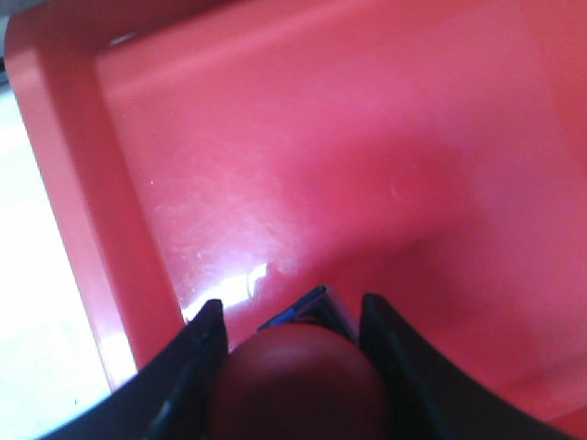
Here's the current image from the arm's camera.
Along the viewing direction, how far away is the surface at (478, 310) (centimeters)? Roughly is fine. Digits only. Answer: 20
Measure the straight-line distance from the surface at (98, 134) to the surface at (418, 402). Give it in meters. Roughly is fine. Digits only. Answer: 0.17
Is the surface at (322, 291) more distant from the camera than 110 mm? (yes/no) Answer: Yes.
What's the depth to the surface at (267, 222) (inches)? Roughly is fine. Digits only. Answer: 8
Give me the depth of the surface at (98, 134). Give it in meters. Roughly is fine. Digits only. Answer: 0.20
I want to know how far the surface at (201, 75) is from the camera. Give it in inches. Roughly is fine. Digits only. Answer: 8
